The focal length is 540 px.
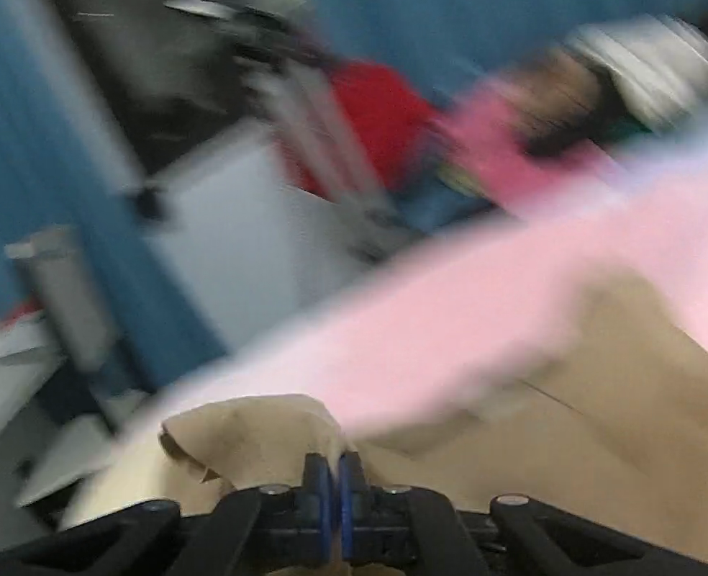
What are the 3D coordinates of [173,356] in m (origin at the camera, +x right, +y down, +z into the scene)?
(-0.581, 0.215, 1.657)

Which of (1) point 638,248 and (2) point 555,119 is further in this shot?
(2) point 555,119

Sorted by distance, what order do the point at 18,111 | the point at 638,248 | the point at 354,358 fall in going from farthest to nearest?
1. the point at 18,111
2. the point at 354,358
3. the point at 638,248

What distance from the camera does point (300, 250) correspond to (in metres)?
1.63

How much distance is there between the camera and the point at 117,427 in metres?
1.17

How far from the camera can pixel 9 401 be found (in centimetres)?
116.1

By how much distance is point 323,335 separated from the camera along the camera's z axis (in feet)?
1.50

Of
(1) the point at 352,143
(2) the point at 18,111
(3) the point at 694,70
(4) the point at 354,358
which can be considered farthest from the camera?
(2) the point at 18,111

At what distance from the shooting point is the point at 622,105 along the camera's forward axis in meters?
0.97

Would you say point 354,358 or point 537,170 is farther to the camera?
point 537,170

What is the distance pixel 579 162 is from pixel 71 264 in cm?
123.3

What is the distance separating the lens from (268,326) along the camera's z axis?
1.73 meters

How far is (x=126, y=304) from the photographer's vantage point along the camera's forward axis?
158.9cm

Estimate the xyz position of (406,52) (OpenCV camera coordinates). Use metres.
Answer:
(0.145, -0.636, 1.345)

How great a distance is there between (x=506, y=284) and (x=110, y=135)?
1.55 meters

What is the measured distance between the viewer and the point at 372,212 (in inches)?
48.46

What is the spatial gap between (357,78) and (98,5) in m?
1.04

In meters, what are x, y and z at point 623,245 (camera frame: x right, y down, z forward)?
(0.197, -0.035, 0.359)

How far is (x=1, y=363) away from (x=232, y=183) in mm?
846

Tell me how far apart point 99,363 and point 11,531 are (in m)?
0.69

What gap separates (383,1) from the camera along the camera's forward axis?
50.82 inches

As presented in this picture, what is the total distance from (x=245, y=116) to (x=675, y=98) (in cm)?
120.7
